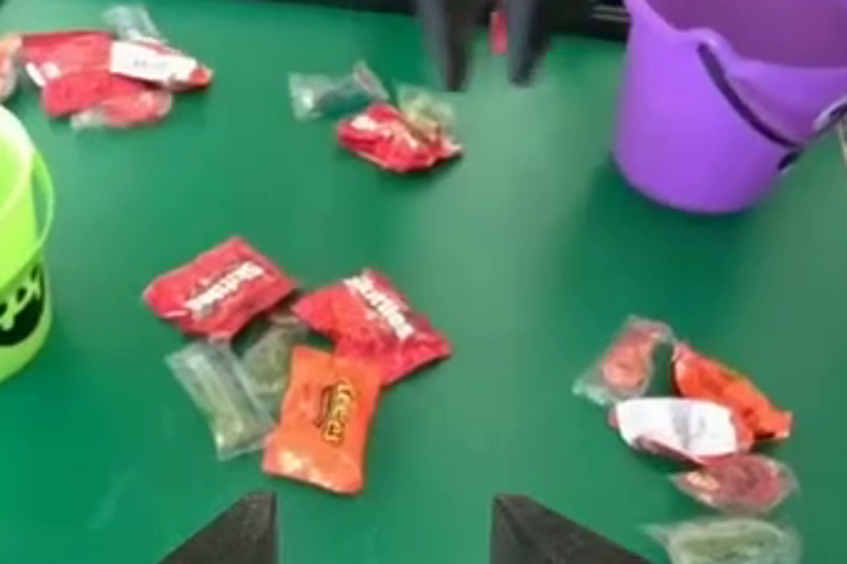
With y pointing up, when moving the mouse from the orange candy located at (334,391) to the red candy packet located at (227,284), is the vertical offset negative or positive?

positive

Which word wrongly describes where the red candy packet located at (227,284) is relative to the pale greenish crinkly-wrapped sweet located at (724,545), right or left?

right

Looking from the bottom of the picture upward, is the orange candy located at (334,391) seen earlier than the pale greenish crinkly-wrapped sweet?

no

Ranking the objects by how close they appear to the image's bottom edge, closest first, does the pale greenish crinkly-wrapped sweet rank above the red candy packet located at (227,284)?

yes

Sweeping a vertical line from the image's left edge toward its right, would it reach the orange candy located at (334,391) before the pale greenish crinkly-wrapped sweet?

yes

